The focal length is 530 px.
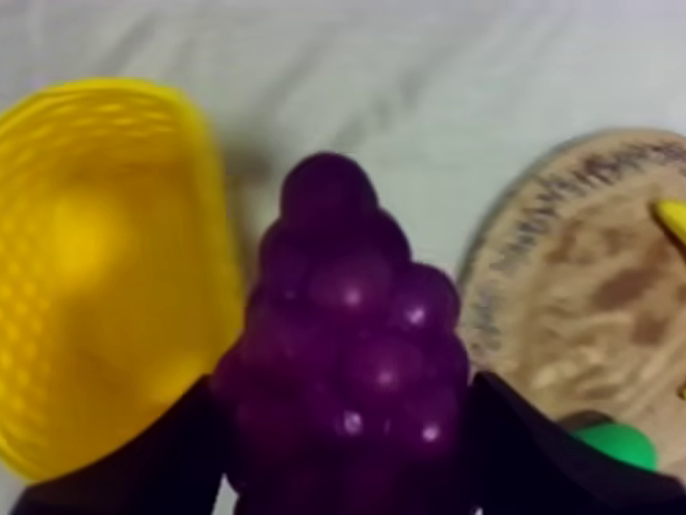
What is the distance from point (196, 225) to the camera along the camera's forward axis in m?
0.368

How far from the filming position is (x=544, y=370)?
36.2 cm

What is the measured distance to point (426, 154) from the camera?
1.210 feet

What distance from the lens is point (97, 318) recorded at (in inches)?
14.44

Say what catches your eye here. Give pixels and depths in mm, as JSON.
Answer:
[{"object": "yellow basket", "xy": [69, 262], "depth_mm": 364}, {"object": "wooden board", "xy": [589, 295], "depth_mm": 361}]

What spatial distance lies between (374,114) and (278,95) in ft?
0.235

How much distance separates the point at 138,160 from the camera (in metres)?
0.363

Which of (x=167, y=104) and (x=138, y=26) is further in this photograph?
(x=138, y=26)

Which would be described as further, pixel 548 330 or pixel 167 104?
pixel 548 330

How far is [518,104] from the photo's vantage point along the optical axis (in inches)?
14.36

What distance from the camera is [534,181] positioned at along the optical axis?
0.357 m

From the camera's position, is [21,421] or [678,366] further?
[678,366]

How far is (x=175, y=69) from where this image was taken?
0.377m

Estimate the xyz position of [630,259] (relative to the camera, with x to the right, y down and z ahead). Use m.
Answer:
(0.218, 0.001, 0.360)

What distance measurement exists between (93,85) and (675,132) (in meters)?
0.418

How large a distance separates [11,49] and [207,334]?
1.000ft

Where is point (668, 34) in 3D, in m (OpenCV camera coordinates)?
(0.276, -0.189, 0.358)

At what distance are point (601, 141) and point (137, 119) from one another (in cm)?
32.7
